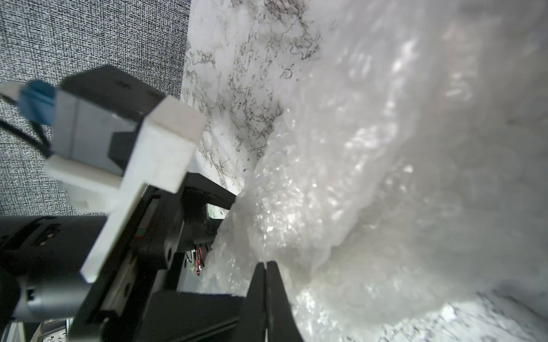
- Looking at this photo, what's the depth of point (63, 203)?
- 51.6 cm
- dist point (439, 238) to point (417, 290)?
- 3.1 cm
- Estimate depth: point (417, 290).
- 10.5 cm
- What is the distance between point (165, 84) and point (63, 203), measured point to point?
- 40.7 cm
- If I'm looking through this camera, how far away is point (165, 84)?
- 50.7 cm
- Please tell me whether point (130, 122) or point (298, 310) is farther from the camera.
- point (298, 310)
- Could you estimate how far point (439, 238) is from the camera?
- 9.6 cm
- Tell me how far into the scene point (123, 279) sits, measured from the camera.
- 10.6 cm
